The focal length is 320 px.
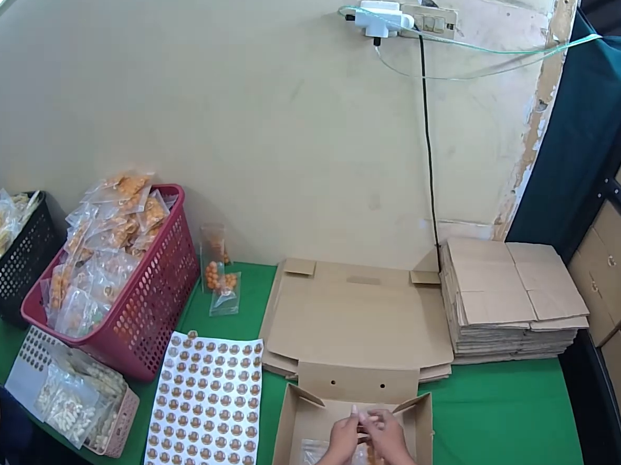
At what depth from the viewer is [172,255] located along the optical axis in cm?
85.9

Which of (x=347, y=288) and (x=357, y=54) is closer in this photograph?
(x=357, y=54)

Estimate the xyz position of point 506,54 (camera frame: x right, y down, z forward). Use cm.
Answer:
(40.3, -40.2, 52.6)

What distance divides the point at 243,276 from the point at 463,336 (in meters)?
0.691

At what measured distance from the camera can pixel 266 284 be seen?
1011 millimetres

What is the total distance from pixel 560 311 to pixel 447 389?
0.373 meters

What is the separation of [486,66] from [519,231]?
1.703ft

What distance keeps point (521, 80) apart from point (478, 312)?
0.571 metres

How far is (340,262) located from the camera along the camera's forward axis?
1019 millimetres

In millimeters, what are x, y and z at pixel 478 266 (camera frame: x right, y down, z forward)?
(459, 93, 799)

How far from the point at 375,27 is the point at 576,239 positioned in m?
0.824

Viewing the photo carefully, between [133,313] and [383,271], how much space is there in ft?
2.444

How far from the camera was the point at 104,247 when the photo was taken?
783mm

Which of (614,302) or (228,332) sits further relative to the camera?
(228,332)

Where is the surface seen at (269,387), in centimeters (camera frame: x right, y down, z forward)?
(-11.8, 39.1, 75.5)

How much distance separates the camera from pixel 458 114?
2.143 feet

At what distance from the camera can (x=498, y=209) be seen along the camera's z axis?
2.600ft

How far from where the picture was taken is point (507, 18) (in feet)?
1.555

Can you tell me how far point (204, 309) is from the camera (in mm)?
966

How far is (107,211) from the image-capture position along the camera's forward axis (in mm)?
825
